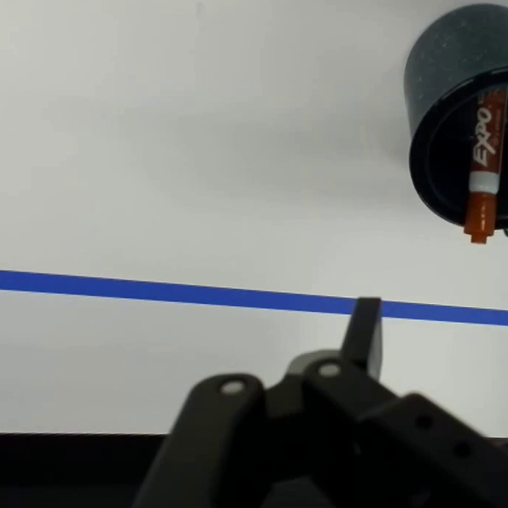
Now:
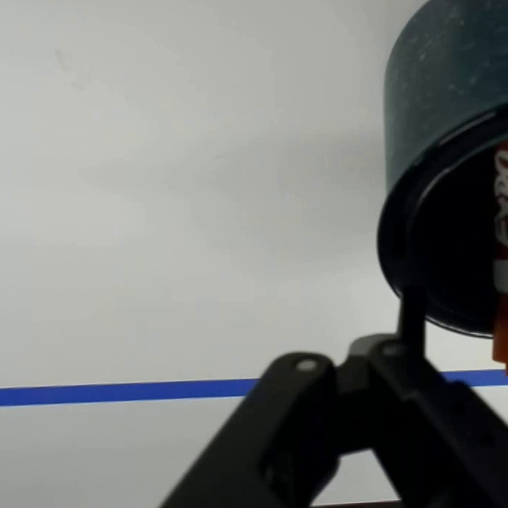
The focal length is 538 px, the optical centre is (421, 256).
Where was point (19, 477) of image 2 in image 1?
[3, 374]
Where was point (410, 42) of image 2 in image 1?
[433, 37]
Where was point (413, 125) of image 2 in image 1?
[440, 78]
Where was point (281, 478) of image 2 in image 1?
on the gripper
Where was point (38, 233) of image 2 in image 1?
[127, 135]
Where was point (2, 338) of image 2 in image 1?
[56, 224]
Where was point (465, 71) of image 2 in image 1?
[473, 53]
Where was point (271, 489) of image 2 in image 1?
on the gripper
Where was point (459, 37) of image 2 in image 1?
[467, 36]
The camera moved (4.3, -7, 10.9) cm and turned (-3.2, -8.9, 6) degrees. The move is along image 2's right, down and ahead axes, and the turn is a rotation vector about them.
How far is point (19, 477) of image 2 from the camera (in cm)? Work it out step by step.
Match in image 1: (3, 374)
Lens distortion: small
Without the rotation = (3, 374) rotated by (3.2, 8.9, -6) degrees = (138, 367)
Parallax in x = 138 - 19 = 119 px
Pixels from centre = 138 - 421 = -283 px
Depth = (focal length * move right - pixels from centre * move ahead) / parallax = (538 * 4.3 - (-283) * 10.9) / 119 = (2313.4 - (-3084.7)) / 119 = 5398.1 / 119 = 45.4 cm
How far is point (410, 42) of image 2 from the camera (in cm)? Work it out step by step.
Match in image 1: (433, 37)
Lens distortion: small
Without the rotation = (433, 37) rotated by (3.2, 8.9, -6) degrees = (493, -6)
Parallax in x = 493 - 410 = 83 px
Pixels from centre = 493 - 421 = 72 px
Depth = (focal length * move right - pixels from centre * move ahead) / parallax = (538 * 4.3 - 72 * 10.9) / 83 = (2313.4 - 784.8) / 83 = 1528.6 / 83 = 18.4 cm
